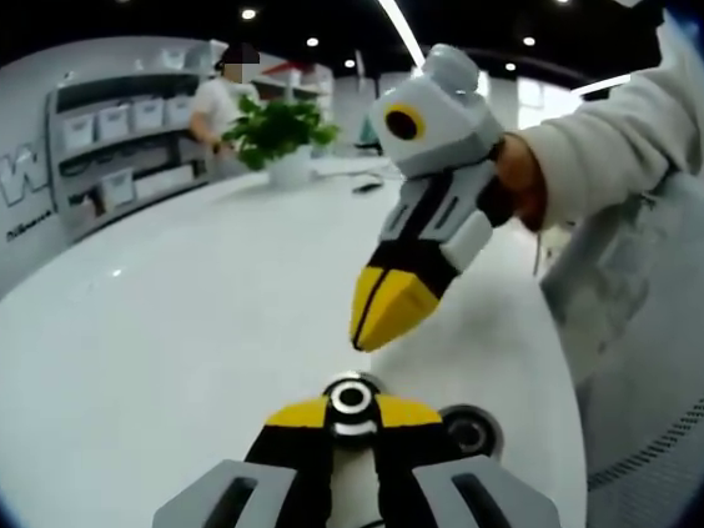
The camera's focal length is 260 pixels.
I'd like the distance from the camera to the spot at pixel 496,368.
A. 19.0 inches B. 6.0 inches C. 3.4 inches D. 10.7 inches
B. 6.0 inches
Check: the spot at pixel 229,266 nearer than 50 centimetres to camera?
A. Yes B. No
A. Yes
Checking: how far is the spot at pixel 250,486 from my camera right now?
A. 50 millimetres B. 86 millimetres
A. 50 millimetres
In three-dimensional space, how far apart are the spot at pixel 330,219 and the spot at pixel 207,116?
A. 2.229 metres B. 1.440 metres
B. 1.440 metres
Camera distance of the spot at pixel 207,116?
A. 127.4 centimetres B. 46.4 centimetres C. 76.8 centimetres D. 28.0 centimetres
A. 127.4 centimetres
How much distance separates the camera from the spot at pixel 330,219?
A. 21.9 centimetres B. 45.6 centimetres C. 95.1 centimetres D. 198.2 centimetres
B. 45.6 centimetres
